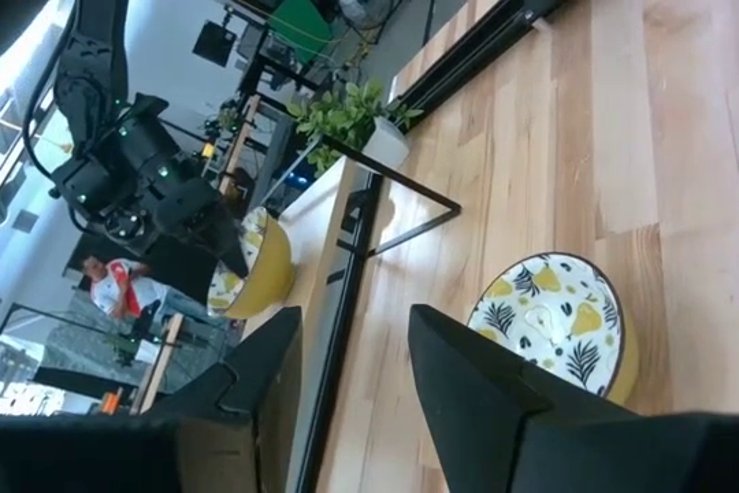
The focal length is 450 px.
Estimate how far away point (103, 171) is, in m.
0.472
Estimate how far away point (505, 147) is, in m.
0.484
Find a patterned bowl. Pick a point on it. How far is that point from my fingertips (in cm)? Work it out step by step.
Where the fingertips would meet: at (360, 328), depth ~ 11.0 cm
Patterned bowl: at (549, 312), depth ~ 32.4 cm
Ahead = object depth - fingertip depth = 32.4 - 11.0 = 21.4 cm
Right of the fingertips ~ 15.9 cm
Down from the fingertips ~ 2.6 cm
Distance = sqrt(ahead**2 + right**2 + down**2) = sqrt(21.4**2 + 15.9**2 + 2.6**2) = 26.8 cm
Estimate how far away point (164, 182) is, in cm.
48.0
